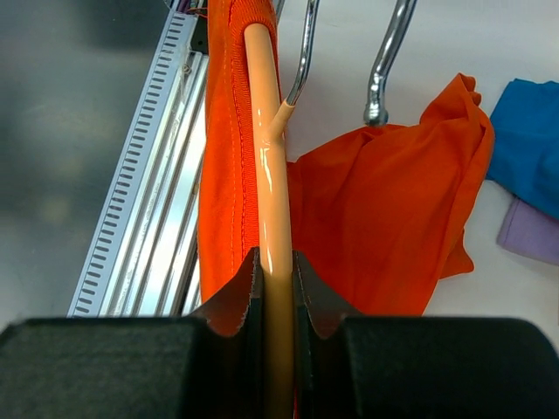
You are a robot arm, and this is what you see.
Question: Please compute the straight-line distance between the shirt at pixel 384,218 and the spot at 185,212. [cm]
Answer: 24.6

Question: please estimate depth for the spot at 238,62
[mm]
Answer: 153

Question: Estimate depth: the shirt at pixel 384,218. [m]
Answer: 0.392

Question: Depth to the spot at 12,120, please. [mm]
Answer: 481

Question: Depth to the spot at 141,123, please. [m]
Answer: 0.463

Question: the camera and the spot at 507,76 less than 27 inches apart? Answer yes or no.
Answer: yes

